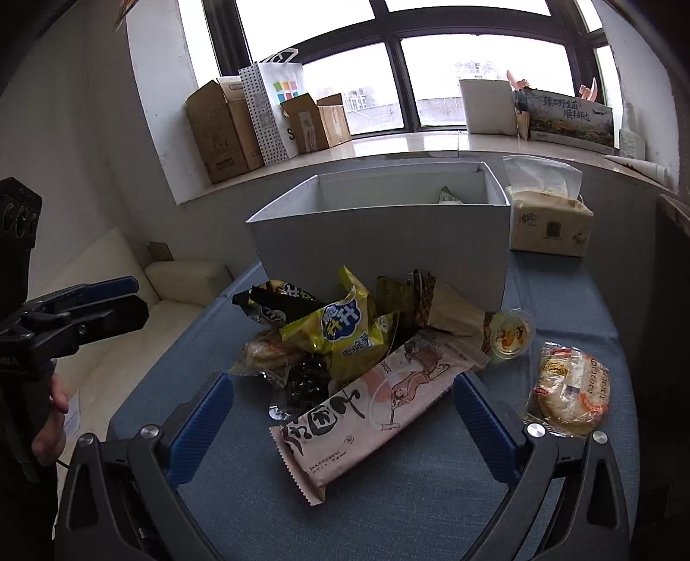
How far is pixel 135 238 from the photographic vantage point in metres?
1.055

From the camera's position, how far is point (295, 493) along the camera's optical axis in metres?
0.158

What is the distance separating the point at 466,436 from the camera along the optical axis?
0.164 m

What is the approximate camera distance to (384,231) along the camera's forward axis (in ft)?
0.793

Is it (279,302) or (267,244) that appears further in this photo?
(267,244)

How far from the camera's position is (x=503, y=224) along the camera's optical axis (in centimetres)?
19.1

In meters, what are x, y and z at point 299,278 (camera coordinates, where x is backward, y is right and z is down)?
(-0.325, -0.050, -0.025)

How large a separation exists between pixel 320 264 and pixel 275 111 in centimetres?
74.9

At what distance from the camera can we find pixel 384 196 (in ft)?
1.353

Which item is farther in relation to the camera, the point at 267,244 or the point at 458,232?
the point at 267,244

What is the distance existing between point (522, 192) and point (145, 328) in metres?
1.316

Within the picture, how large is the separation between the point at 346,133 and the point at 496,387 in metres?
1.004

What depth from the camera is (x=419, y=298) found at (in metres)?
0.240

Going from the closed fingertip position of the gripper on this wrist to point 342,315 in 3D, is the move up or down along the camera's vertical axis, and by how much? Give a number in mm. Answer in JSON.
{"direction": "up", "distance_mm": 24}

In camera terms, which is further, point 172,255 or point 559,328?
point 172,255

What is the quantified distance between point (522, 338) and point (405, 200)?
289 millimetres

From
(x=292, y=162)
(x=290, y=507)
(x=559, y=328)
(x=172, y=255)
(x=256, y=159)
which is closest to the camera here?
(x=290, y=507)

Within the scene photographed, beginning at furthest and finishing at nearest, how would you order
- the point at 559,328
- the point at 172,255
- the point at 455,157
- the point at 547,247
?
1. the point at 172,255
2. the point at 455,157
3. the point at 547,247
4. the point at 559,328

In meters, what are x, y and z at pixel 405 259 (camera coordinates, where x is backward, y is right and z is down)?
(-0.253, 0.064, -0.038)

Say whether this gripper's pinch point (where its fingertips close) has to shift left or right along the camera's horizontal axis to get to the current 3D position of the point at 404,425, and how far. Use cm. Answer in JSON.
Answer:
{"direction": "right", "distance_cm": 4.4}

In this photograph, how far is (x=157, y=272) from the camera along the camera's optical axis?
1.034 metres

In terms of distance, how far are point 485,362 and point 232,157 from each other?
3.157 feet

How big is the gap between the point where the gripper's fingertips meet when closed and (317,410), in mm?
76

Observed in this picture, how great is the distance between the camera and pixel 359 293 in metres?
0.209

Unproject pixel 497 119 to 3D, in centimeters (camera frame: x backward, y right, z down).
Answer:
(-54.4, 46.3, -52.6)

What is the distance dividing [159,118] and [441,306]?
1072mm

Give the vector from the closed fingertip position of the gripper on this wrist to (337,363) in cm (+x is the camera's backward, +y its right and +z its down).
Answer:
(-7.1, -0.3, 1.3)
